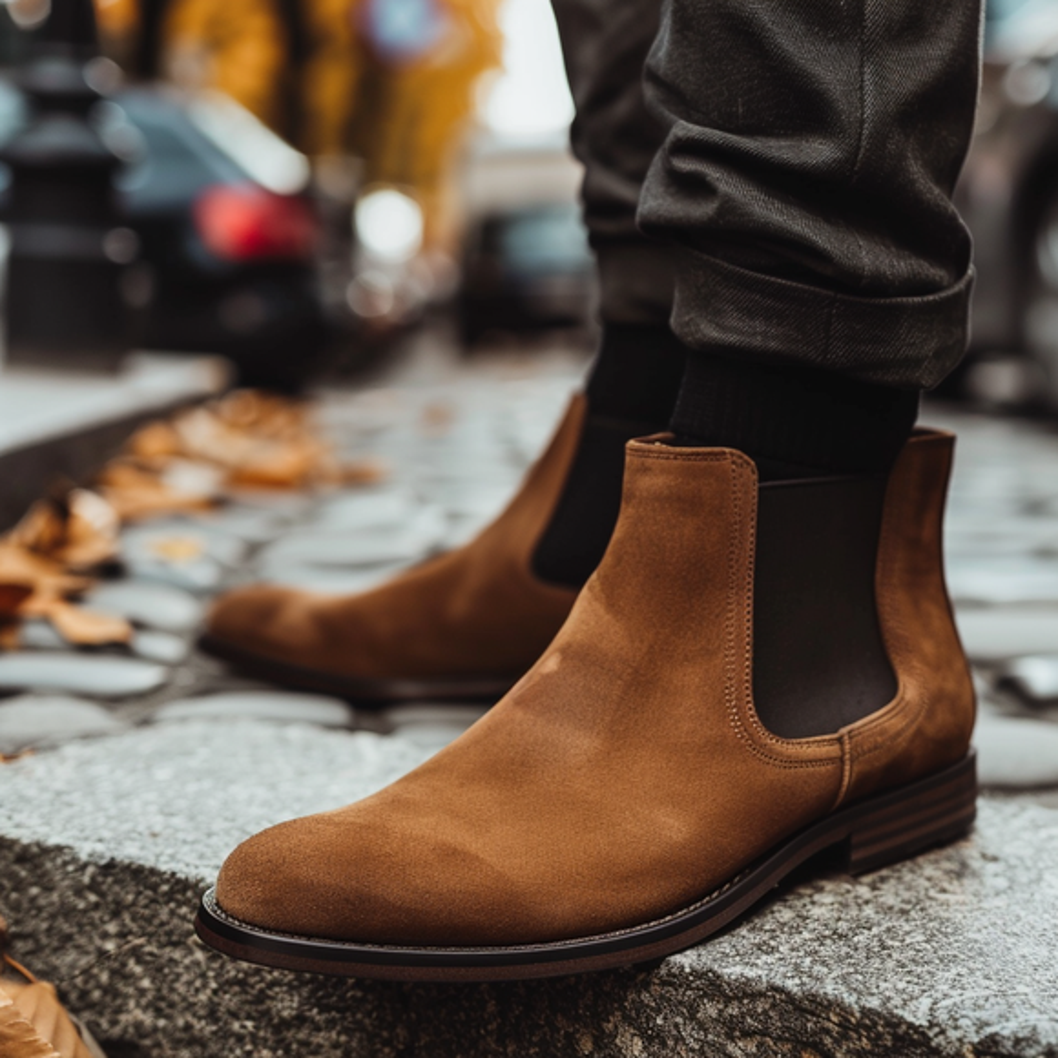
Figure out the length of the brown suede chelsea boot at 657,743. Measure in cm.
29.9 cm

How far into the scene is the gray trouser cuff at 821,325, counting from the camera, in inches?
28.8 in

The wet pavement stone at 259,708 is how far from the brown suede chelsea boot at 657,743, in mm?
311 mm

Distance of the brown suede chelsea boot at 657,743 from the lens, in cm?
73.7 cm

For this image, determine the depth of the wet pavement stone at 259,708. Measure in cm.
98.7 cm

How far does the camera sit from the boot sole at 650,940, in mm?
709 mm

